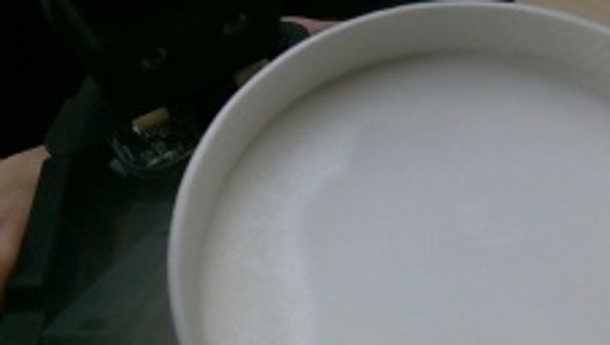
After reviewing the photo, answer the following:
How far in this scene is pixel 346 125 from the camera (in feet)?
0.284

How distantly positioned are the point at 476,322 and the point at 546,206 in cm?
2.0

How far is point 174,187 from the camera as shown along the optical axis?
144 millimetres

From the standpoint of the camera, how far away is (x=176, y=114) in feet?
0.504

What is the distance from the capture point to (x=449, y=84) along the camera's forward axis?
90mm

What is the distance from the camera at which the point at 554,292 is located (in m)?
0.069

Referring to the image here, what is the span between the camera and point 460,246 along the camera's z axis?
2.90 inches

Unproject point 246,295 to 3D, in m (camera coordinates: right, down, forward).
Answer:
(-0.007, 0.015, 0.072)

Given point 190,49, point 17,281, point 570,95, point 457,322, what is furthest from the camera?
point 190,49

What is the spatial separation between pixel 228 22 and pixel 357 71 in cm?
5.7

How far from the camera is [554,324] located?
0.066 metres

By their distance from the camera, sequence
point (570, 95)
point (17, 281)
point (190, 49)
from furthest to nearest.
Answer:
point (190, 49), point (17, 281), point (570, 95)

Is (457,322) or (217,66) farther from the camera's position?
(217,66)

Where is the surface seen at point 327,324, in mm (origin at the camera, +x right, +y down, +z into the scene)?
(3, 18, 69)

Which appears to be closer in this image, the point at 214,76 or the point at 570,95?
the point at 570,95

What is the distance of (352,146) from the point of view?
0.084 m

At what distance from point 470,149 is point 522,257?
0.060 feet

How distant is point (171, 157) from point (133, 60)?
2.5cm

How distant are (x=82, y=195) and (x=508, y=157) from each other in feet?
0.335

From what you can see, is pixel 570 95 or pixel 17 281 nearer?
pixel 570 95

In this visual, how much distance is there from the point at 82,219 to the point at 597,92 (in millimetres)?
113

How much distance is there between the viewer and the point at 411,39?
0.092m

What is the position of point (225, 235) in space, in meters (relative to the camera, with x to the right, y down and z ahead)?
(-0.010, 0.008, 0.077)
